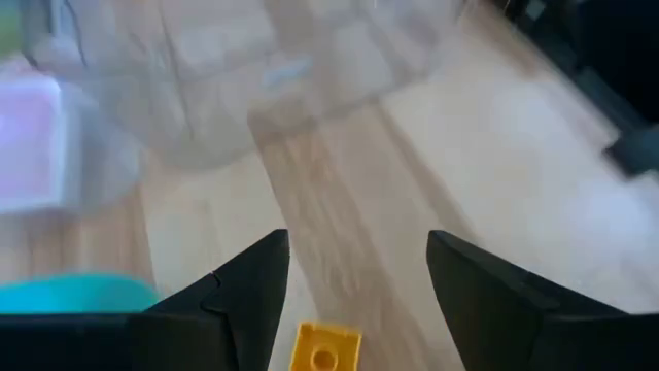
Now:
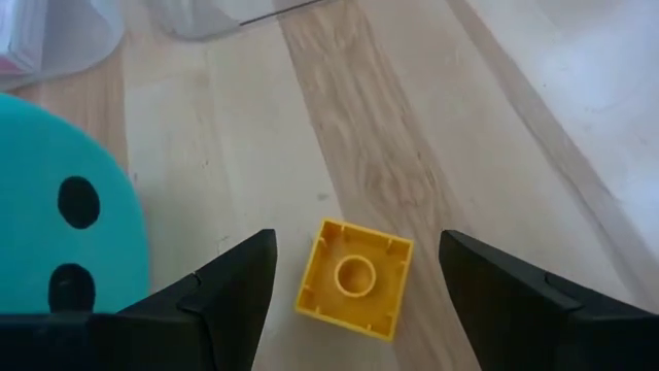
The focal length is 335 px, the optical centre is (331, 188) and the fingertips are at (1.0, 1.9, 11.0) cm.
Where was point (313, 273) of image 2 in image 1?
[297, 360]
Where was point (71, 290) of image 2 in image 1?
out of view
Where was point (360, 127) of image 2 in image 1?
[325, 236]
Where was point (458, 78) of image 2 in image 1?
[395, 192]
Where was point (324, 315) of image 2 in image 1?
out of view
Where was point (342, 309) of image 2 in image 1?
out of view
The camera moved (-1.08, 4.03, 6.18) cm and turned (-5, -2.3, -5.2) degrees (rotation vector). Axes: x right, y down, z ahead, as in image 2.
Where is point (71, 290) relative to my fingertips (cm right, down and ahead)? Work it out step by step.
Match in image 1: out of view, so can't triangulate
Depth by eye ≈ 9.1 cm
Right of the camera = (x - centre x) · depth / focal length = (71 - 331) · 9.1 / 335 = -7.1 cm
Down from the camera = (y - centre y) · depth / focal length = (290 - 188) · 9.1 / 335 = 2.8 cm
Offset = (right, down, depth) - fingertips = (-7.1, 2.8, 9.1) - (1.0, 1.9, 11.0) = (-8.1, 0.9, -1.9) cm
Between the fingers? no
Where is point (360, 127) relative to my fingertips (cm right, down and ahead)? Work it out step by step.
Match in image 1: (325, 236)
Lens distortion: small
Without the rotation = (325, 236) rotated by (5, 2.3, 5.2) degrees = (335, 206)
Disparity in y = 206 - 127 = 79 px
Pixels from centre = 206 - 188 = 18 px
Depth = (focal length · move down - pixels from centre · move ahead) / disparity = (335 · 4.03 - 18 · 6.18) / 79 = (1350.05 - 111.24) / 79 = 1238.81 / 79 = 15.7 cm
Right of the camera = (x - centre x) · depth / focal length = (360 - 331) · 15.7 / 335 = 1.4 cm
Down from the camera = (y - centre y) · depth / focal length = (127 - 188) · 15.7 / 335 = -2.9 cm
Offset = (right, down, depth) - fingertips = (1.4, -2.9, 15.7) - (1.0, 1.9, 11.0) = (0.4, -4.8, 4.7) cm
Between the fingers? no
